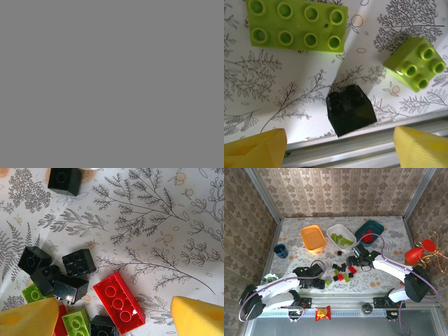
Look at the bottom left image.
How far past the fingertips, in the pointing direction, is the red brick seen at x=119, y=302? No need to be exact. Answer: About 2 inches.
